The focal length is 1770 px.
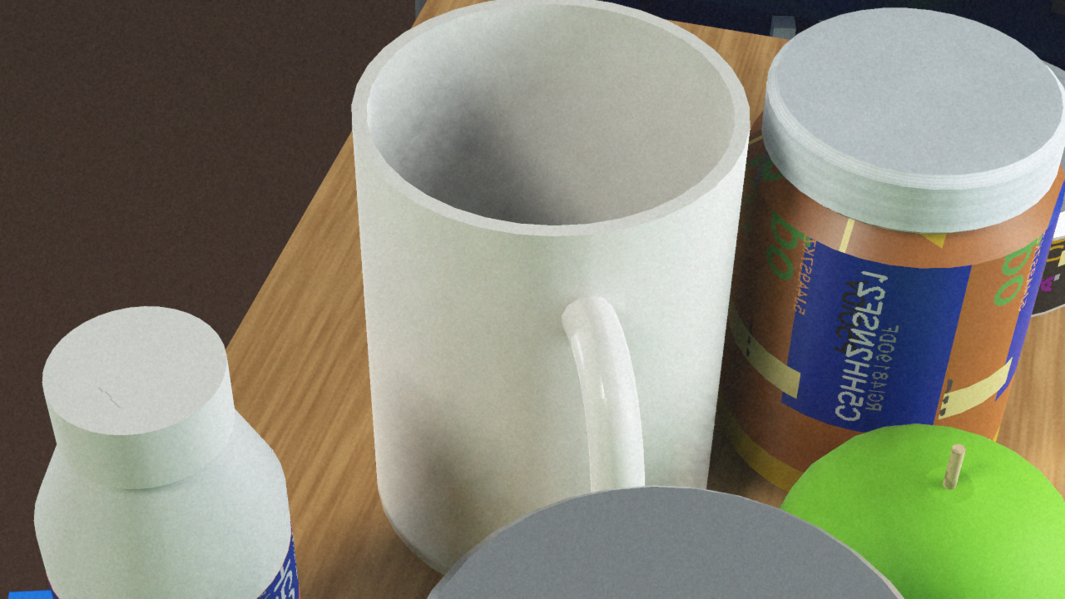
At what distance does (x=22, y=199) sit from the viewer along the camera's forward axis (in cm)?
232.2

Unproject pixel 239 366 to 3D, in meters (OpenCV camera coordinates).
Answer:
(-0.074, 0.017, 0.443)

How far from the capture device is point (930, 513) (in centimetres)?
33.4

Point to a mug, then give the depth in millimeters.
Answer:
[542, 293], 328 millimeters

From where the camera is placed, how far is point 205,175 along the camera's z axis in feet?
7.750

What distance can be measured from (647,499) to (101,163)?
221.4 centimetres

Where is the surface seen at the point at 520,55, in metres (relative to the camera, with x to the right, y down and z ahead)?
(-0.003, -0.053, 0.382)

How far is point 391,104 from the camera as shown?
14.39 inches

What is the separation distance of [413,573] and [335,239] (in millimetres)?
117

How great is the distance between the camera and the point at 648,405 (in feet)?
1.171

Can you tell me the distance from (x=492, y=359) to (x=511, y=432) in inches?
0.78

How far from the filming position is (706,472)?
1.329ft

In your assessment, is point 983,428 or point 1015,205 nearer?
point 1015,205

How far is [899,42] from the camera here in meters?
0.374

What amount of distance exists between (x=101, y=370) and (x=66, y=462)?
0.018 meters

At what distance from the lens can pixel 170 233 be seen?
89.58 inches

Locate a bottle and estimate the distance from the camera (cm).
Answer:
(157, 469), 28.7 cm

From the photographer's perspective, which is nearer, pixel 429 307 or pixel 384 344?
pixel 429 307

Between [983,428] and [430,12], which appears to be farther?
[430,12]
